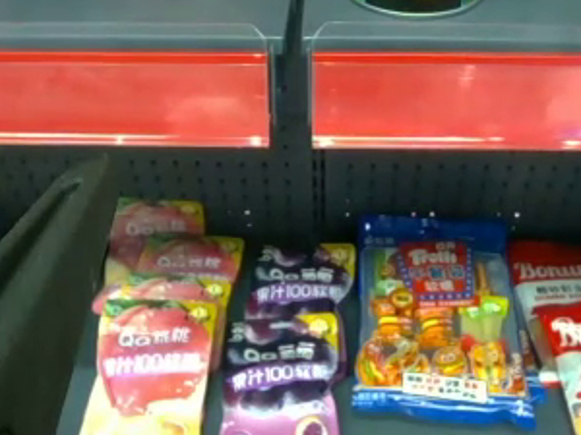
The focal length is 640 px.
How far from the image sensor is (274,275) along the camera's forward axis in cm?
67.7

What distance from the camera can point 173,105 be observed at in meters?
0.263

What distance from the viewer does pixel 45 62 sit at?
0.866ft

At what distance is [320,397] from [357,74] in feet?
1.275

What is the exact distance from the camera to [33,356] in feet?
0.288

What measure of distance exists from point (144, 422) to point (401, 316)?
25.7 cm

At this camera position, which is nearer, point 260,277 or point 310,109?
point 310,109

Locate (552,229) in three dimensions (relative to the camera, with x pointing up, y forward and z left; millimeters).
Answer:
(-14, 716, -307)

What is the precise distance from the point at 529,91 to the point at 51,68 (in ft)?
0.645

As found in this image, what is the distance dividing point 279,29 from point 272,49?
1.1cm

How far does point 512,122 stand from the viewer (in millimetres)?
251

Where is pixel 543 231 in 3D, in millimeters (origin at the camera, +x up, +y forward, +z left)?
(-16, 719, -297)

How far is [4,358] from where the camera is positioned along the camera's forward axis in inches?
3.16

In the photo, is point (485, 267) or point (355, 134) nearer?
point (355, 134)

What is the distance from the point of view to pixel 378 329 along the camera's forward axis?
23.64 inches

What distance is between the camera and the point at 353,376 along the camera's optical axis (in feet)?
1.963

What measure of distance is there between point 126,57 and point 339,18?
0.091 m

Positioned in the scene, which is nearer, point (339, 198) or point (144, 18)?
point (144, 18)

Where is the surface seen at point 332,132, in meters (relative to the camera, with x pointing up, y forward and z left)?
(0.035, 0.259, -0.018)

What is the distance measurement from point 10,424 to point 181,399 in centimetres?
51.4

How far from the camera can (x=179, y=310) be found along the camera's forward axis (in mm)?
619
